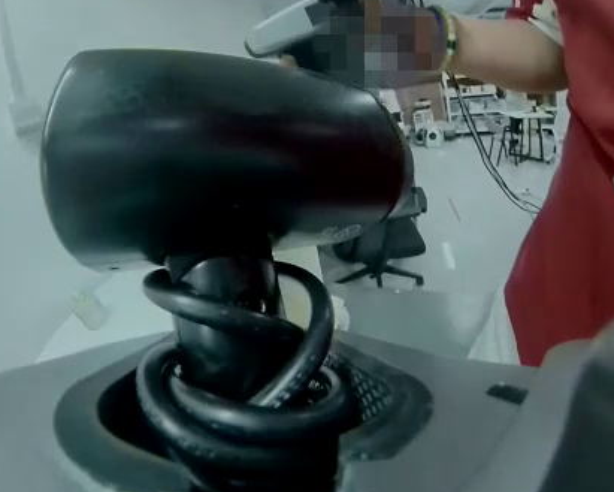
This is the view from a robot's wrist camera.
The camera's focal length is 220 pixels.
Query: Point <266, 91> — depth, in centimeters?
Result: 6.8 centimeters
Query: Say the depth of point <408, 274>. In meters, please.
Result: 1.650 meters
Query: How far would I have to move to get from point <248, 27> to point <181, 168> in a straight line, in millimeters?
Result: 2034 millimeters
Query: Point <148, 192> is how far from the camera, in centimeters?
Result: 5.5 centimeters
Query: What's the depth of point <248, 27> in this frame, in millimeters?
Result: 1224 millimeters
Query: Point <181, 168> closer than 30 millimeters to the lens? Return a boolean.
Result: False
